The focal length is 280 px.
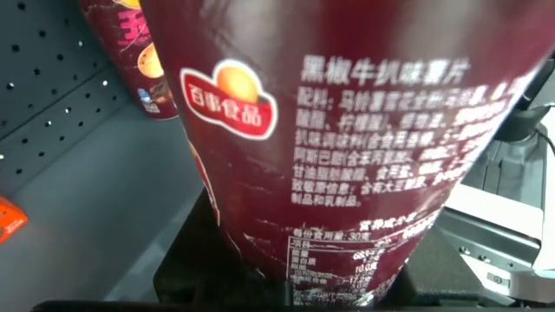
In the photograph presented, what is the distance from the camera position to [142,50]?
272 mm

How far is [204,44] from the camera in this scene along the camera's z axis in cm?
3.7

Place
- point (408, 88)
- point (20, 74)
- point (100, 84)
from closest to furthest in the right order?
point (408, 88)
point (20, 74)
point (100, 84)

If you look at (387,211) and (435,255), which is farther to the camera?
(435,255)

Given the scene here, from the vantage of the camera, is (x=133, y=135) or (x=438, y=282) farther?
(x=133, y=135)

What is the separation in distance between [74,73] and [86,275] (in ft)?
0.66

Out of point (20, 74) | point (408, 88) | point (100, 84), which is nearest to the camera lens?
point (408, 88)

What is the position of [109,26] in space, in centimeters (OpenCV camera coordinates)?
(-14.7, -11.7, 24.9)

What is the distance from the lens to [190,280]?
66mm

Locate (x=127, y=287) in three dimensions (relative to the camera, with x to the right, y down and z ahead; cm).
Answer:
(-13.0, 11.0, 24.5)

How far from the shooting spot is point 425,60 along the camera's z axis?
33 millimetres

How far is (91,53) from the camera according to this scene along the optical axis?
30.0cm

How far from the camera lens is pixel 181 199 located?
295 millimetres

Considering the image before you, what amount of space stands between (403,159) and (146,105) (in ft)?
1.11

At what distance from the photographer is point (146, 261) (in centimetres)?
25.8

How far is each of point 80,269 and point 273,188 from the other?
0.28 meters

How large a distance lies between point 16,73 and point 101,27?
0.280 ft

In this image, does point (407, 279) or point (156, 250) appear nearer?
point (407, 279)

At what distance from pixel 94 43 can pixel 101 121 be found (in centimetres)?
9.0

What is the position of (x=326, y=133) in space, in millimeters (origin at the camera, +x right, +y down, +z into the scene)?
(7, -4, 39)

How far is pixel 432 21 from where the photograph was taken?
0.03m

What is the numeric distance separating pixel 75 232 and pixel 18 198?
0.08 m

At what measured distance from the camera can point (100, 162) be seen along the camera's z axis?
0.32 m
